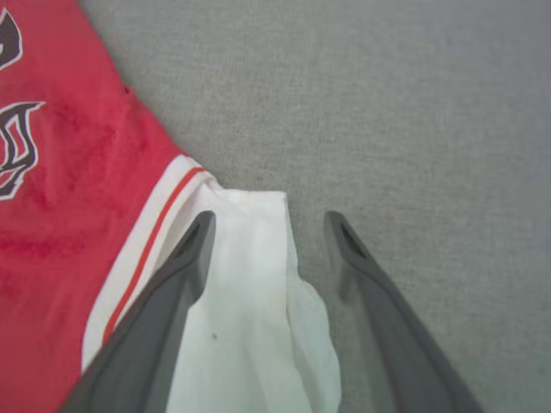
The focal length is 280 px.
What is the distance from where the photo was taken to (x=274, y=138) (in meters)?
0.166

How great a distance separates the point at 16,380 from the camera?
118 mm

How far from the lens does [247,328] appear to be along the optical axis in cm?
12.9

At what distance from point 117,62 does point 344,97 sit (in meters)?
0.149

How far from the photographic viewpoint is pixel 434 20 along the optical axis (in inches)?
8.26

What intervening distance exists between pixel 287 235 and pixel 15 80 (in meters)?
0.191

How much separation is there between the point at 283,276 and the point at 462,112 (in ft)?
0.522

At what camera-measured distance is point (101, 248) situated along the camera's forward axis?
5.24 inches

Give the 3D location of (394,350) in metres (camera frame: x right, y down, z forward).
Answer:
(0.027, 0.033, 0.064)

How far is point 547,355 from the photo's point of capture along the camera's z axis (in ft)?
0.466

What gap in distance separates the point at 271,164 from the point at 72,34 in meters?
0.154

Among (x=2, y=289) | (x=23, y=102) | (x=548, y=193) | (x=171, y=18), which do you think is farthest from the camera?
(x=171, y=18)

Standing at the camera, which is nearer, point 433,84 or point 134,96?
point 134,96

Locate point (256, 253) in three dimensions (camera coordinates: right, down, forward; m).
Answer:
(-0.009, 0.023, 0.138)

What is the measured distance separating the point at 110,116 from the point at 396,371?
0.550 feet

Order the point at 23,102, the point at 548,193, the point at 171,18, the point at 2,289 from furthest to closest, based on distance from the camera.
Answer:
the point at 171,18
the point at 548,193
the point at 23,102
the point at 2,289

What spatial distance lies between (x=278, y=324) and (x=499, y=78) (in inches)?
8.83

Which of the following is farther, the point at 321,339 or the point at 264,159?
the point at 264,159

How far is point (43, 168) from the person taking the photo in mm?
138

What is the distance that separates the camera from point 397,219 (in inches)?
6.22

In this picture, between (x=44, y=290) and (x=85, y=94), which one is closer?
(x=44, y=290)

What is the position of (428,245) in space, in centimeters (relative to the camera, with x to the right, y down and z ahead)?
(8.3, 2.1, 15.5)

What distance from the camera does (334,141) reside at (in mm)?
169
